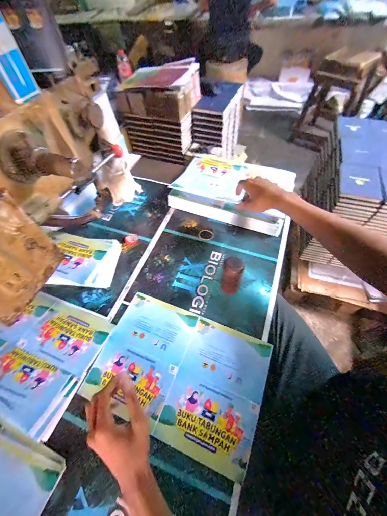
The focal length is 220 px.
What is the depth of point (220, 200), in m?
0.612
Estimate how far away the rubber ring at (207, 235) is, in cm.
58.6
